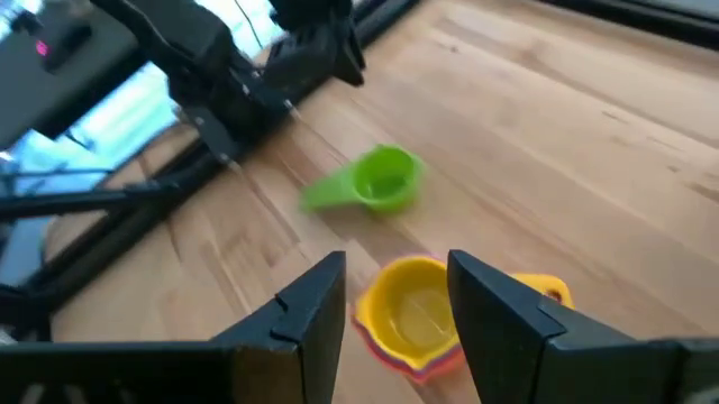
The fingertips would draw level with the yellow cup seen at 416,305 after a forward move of 0.141 m.
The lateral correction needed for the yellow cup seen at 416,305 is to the right.
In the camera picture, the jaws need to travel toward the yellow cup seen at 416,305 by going down.
